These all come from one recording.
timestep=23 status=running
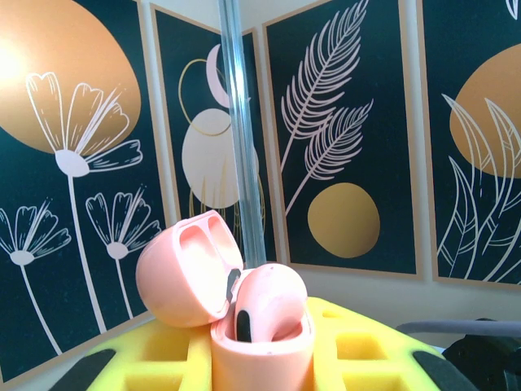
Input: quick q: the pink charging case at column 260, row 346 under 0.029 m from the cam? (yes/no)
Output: No.
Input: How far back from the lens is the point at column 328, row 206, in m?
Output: 0.778
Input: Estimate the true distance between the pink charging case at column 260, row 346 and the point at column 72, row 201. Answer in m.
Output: 0.562
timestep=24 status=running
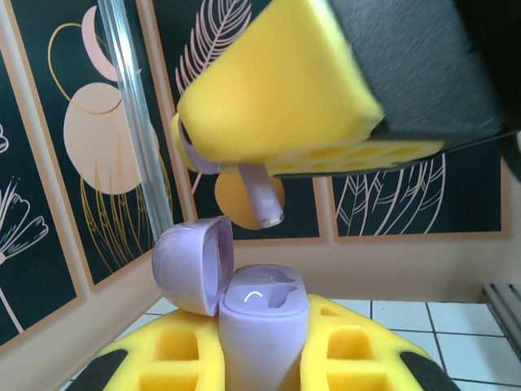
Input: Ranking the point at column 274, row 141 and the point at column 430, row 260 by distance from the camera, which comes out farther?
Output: point at column 430, row 260
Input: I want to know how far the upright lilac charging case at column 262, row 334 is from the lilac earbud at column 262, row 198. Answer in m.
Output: 0.029
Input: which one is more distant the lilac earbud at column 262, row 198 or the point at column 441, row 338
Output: point at column 441, row 338
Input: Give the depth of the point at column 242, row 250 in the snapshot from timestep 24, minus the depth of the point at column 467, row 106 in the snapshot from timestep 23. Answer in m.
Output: 0.223
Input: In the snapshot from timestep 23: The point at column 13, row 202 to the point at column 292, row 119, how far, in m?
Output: 0.589
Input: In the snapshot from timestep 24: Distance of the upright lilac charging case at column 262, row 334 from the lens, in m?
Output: 0.062
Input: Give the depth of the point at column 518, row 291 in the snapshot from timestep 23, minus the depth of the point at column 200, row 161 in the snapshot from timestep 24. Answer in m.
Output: 0.512
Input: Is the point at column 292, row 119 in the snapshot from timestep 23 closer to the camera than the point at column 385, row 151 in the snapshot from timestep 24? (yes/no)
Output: No.
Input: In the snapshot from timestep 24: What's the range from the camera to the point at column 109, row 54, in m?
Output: 0.750
